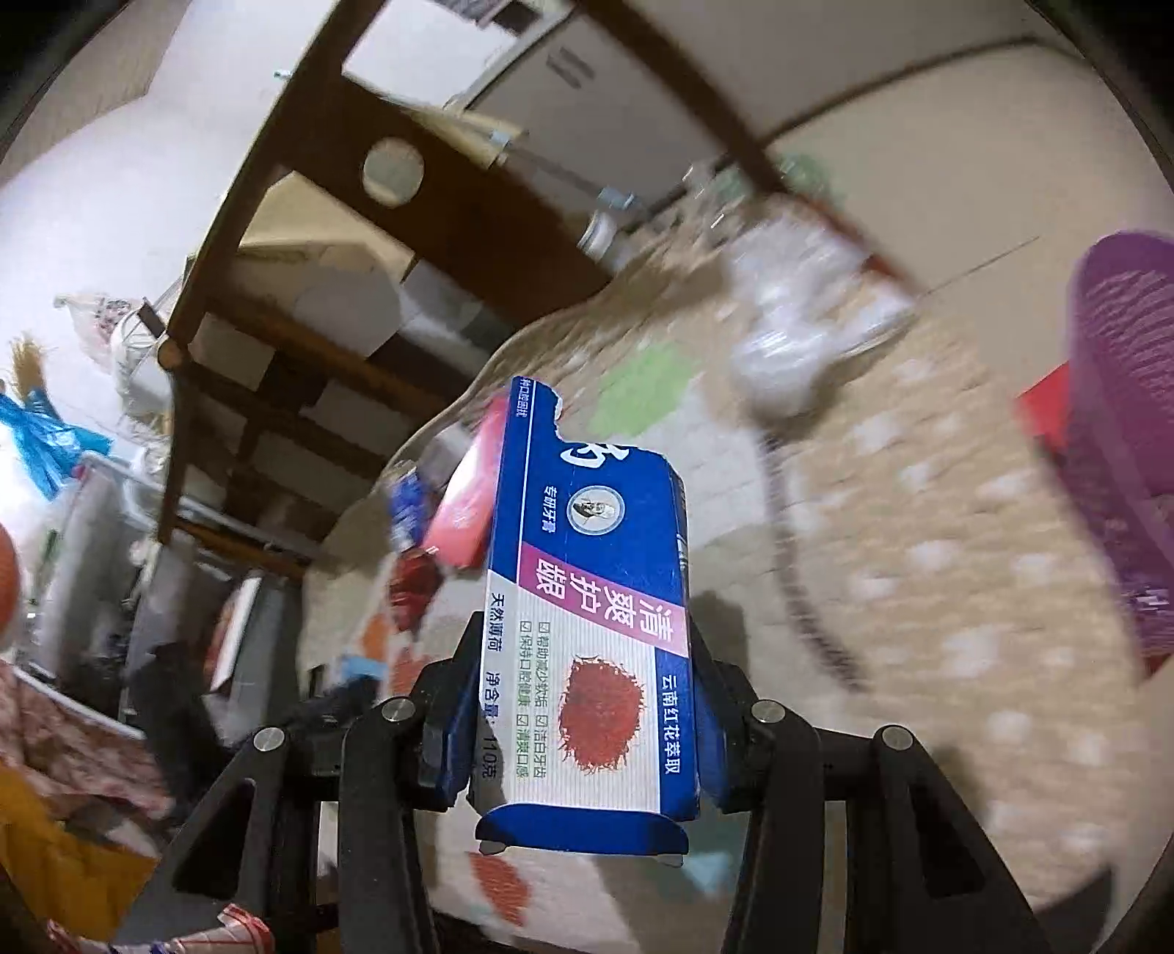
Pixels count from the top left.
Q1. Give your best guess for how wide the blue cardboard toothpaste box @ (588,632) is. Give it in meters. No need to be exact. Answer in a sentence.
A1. The breadth of the blue cardboard toothpaste box @ (588,632) is about 0.05 meters.

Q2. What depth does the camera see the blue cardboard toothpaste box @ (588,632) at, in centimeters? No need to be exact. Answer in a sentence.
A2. Relative to the camera, the blue cardboard toothpaste box @ (588,632) sits at a depth of 10 centimeters.

